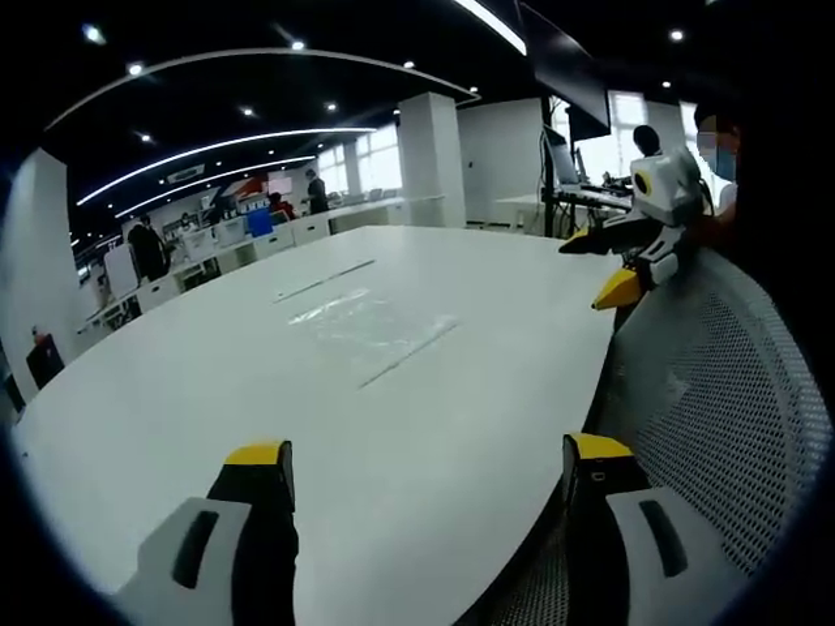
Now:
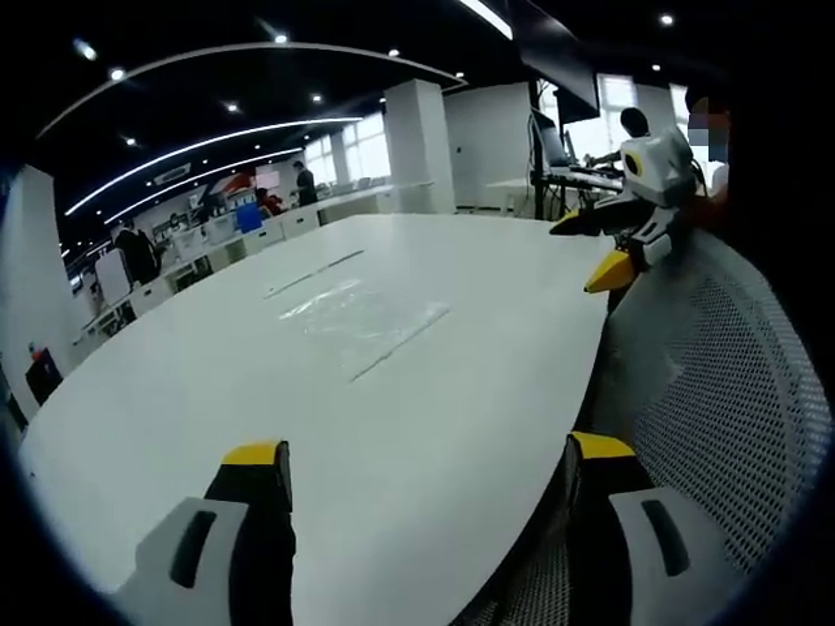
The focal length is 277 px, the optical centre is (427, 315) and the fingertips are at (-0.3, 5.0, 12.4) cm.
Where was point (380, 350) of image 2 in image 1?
[388, 360]
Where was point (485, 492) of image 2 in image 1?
[488, 502]
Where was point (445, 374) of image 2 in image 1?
[452, 387]
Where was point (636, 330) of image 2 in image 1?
[641, 347]
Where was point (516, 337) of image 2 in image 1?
[522, 353]
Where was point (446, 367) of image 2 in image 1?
[453, 379]
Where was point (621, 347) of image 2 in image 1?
[626, 364]
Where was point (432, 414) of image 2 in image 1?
[438, 424]
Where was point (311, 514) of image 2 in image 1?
[313, 515]
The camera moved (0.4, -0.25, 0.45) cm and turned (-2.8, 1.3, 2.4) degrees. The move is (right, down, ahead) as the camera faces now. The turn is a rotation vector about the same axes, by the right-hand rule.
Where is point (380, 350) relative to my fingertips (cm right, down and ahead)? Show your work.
In image 1: (388, 360)
Lens distortion: small
Corrected for the turn = (388, 360) rotated by (2.8, -1.3, -2.4) degrees = (383, 348)
Disparity in x = 383 - 380 = 3 px, too small to triangulate
Depth ≈ 32.6 cm
Right of the camera = (x - centre x) * depth / focal length = (380 - 427) * 32.6 / 277 = -5.5 cm
Down from the camera = (y - centre y) * depth / focal length = (350 - 315) * 32.6 / 277 = 4.1 cm
Offset = (right, down, depth) - fingertips = (-5.5, 4.1, 32.6) - (-0.3, 5.0, 12.4) = (-5.2, -0.9, 20.2) cm
Between the fingers? no
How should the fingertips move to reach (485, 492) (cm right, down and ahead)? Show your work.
In image 1: (488, 502)
Lens distortion: too large to triangulate
Depth ≈ 16.2 cm
Right of the camera ≈ 4.1 cm
Down from the camera ≈ 12.4 cm
Offset = (right, down, depth) - fingertips = (4.1, 12.4, 16.2) - (-0.3, 5.0, 12.4) = (4.4, 7.4, 3.8) cm
Between the fingers? no
